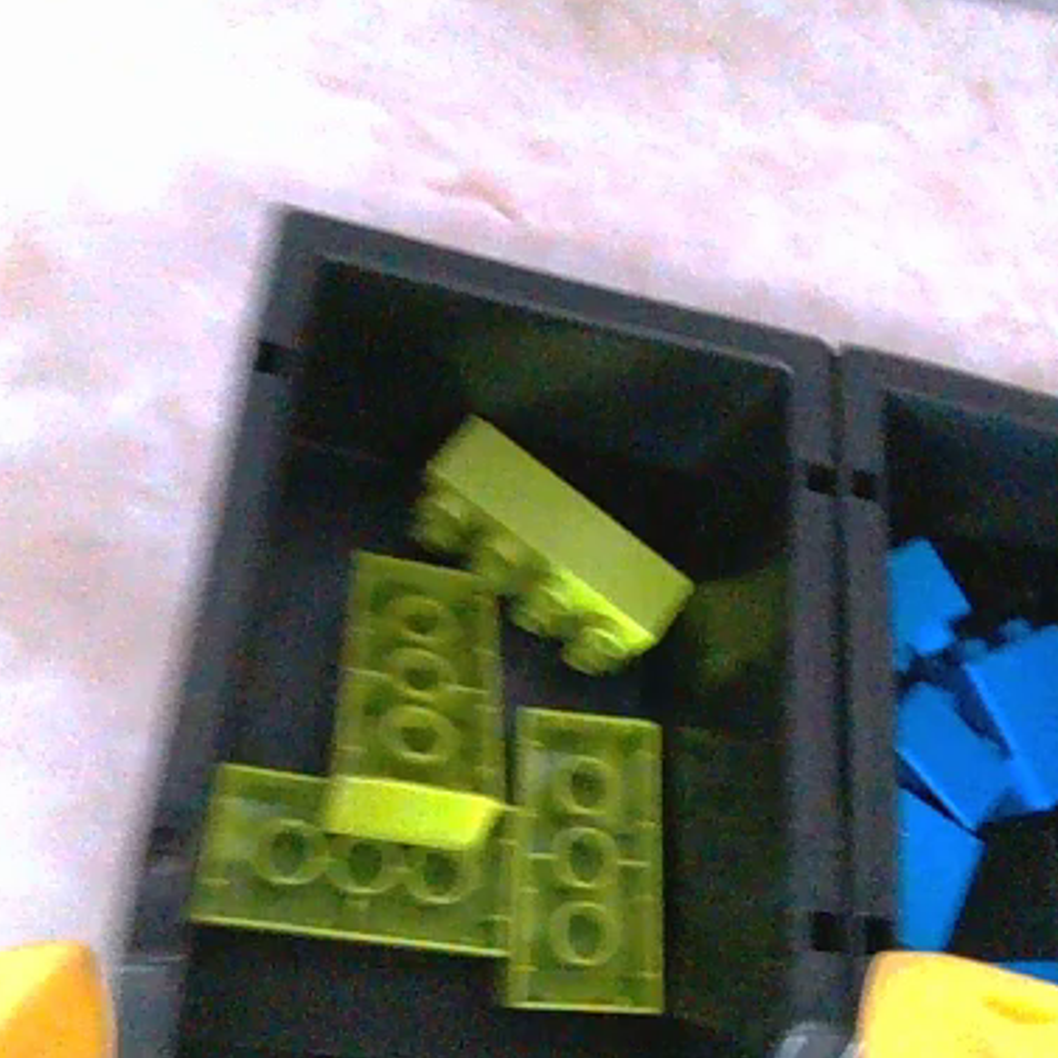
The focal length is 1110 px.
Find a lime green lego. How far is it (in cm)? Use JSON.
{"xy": [585, 585], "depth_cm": 25.4}
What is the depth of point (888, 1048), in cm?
8.9
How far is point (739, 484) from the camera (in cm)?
24.8
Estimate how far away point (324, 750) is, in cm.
25.7
